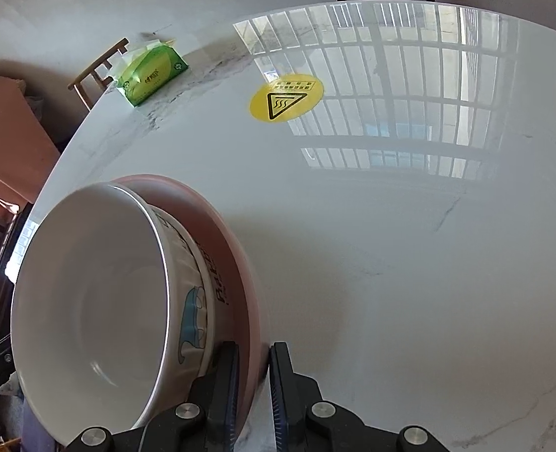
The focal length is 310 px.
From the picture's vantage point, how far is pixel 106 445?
0.166 feet

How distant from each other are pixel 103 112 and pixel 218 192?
51.5cm

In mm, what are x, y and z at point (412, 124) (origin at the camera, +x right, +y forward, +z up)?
(135, 275, 105)

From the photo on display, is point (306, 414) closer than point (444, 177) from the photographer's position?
Yes

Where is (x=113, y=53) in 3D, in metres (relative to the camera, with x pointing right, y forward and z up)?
(-0.792, 1.214, 0.917)

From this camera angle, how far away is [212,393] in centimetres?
7.7

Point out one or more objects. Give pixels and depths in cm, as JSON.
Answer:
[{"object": "white bowl", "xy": [94, 293], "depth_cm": 13.8}]

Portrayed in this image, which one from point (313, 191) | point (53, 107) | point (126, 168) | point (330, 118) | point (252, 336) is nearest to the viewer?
point (252, 336)

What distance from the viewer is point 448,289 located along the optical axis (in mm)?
195

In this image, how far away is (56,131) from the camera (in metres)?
2.09

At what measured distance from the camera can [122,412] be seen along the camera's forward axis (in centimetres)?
11.0

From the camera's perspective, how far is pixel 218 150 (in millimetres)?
355

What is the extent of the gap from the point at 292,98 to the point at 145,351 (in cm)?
32.3

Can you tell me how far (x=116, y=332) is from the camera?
135mm

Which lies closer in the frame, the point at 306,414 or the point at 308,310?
the point at 306,414

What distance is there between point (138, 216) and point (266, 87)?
0.33 meters

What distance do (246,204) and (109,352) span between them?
195mm

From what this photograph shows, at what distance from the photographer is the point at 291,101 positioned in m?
0.35
